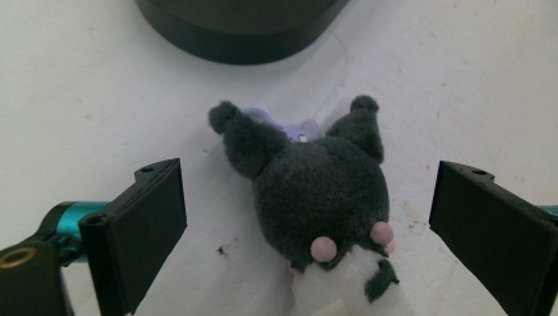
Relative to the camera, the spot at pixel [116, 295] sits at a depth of 6.1 cm.
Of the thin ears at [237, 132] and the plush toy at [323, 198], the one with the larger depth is the thin ears.
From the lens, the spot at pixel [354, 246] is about 11.2 cm away.
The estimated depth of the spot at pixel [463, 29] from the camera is 23.2 cm.
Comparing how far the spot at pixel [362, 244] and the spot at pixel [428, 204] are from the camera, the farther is the spot at pixel [428, 204].
